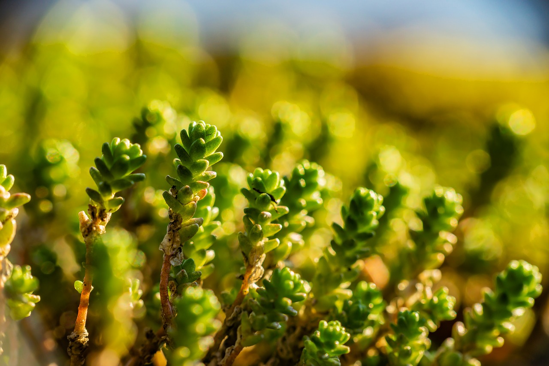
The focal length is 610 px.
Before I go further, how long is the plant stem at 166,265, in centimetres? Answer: Around 2.3 cm
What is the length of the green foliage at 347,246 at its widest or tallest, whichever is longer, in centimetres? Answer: Around 2.5 cm
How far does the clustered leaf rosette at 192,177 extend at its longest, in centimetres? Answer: Around 2.4 cm
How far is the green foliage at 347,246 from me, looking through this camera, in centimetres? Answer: Around 11.6 cm
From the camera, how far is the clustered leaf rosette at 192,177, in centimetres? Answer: Around 10.0 cm
